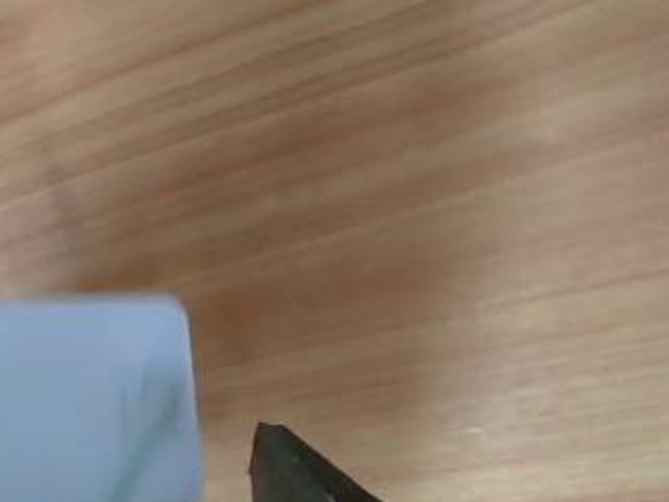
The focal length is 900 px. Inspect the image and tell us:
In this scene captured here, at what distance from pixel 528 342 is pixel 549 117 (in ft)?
0.121

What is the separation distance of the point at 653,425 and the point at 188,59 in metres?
0.099

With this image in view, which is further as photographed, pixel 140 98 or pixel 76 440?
pixel 140 98

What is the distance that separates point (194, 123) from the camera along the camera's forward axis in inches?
6.04

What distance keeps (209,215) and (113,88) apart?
2.7 centimetres

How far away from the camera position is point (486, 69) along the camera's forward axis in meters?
0.153

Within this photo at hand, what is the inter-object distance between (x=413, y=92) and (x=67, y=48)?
0.058 meters

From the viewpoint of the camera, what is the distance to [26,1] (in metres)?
0.149

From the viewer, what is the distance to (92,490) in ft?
0.404

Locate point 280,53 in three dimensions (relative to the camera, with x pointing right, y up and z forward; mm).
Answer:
(-10, 32, 151)

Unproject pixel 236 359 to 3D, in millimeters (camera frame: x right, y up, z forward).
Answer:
(-18, -19, 162)

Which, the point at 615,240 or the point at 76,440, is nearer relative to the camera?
the point at 76,440

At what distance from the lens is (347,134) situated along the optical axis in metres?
0.154

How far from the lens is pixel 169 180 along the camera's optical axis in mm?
155

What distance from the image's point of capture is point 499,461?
0.544ft

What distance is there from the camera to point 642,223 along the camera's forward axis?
158mm

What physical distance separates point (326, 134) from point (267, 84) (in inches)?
0.50

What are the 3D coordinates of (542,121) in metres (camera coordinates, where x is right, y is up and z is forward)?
(0.031, 0.020, 0.155)

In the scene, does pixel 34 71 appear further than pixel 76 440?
Yes

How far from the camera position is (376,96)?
0.153m
